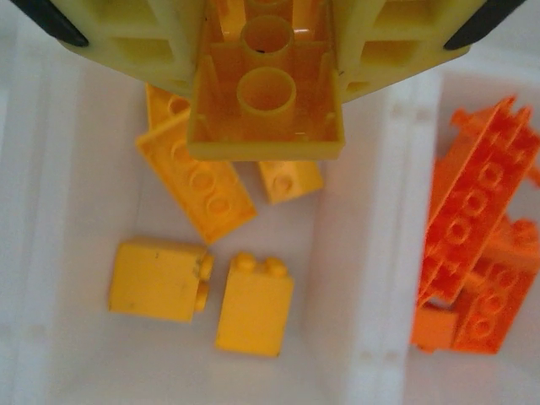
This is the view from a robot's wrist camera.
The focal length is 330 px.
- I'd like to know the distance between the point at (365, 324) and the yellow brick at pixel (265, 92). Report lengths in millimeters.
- 90 mm
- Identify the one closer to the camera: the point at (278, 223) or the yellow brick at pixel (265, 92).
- The yellow brick at pixel (265, 92)
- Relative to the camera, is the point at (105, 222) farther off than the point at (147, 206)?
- No
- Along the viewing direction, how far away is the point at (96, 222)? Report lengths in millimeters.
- 128 mm
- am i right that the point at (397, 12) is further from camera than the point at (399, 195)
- No
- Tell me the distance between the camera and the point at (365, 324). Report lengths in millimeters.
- 120 mm
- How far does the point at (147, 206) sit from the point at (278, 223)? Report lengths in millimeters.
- 73 mm
